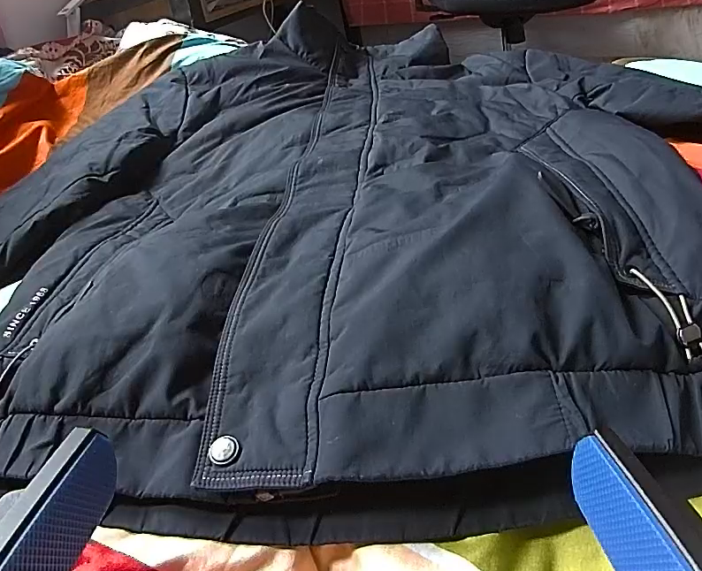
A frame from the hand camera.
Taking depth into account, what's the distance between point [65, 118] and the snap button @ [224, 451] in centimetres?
70.9
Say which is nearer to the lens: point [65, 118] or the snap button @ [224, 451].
snap button @ [224, 451]
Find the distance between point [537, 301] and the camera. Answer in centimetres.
22.4
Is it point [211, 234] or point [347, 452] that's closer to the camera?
point [347, 452]
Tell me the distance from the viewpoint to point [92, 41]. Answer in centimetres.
98.3
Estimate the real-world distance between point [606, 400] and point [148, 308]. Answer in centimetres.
23.3
